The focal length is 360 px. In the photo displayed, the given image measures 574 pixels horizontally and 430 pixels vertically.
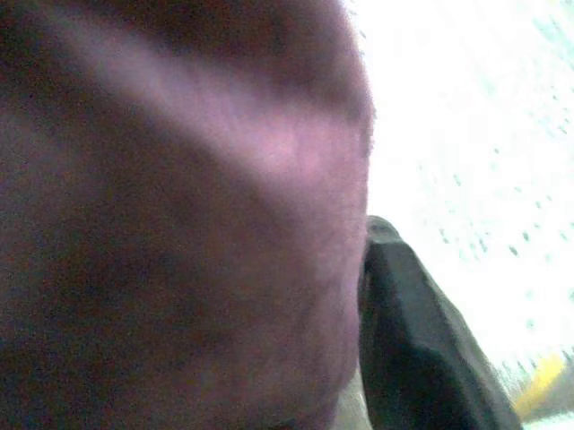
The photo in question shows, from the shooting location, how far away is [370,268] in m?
0.070

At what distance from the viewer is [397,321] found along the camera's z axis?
6.0 centimetres

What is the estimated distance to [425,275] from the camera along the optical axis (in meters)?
0.071

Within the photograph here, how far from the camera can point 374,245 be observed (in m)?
0.074
